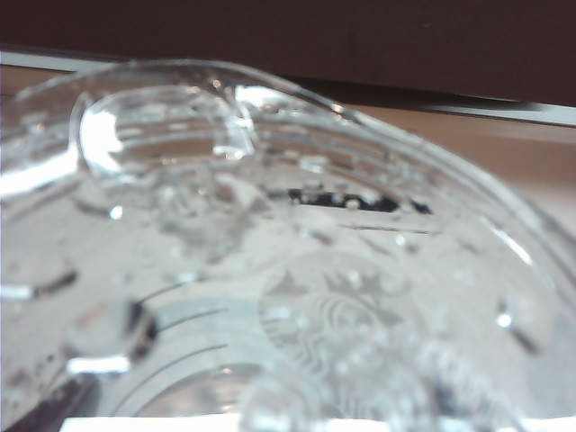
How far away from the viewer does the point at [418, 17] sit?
Approximately 0.296 m.
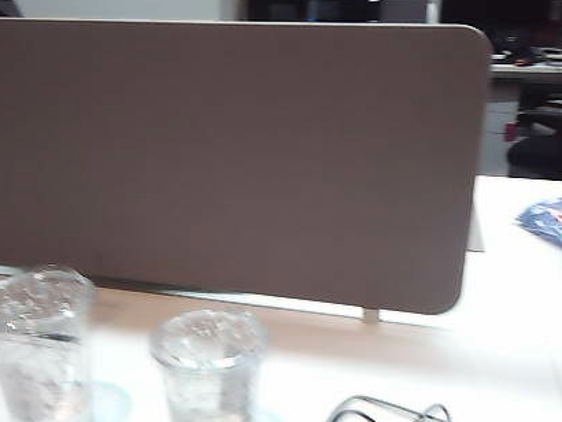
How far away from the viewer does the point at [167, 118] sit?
Approximately 0.722 m.
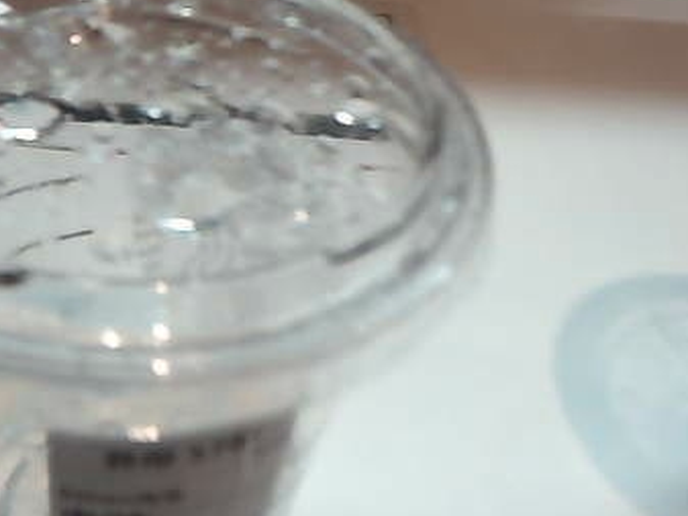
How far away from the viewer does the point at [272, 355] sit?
Approximately 0.103 m.
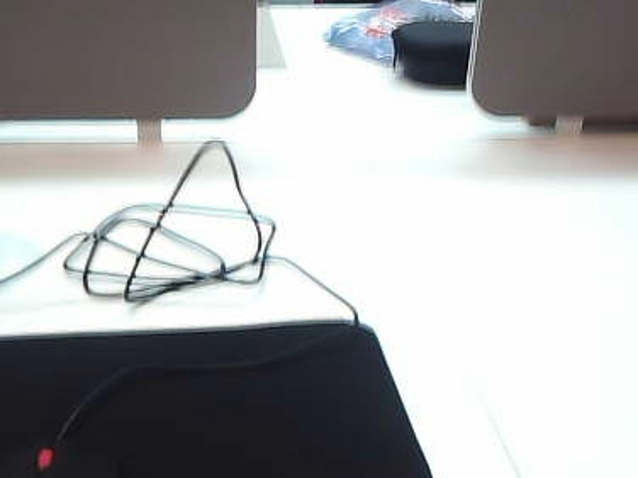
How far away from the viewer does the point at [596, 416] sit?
Approximately 0.385 m.
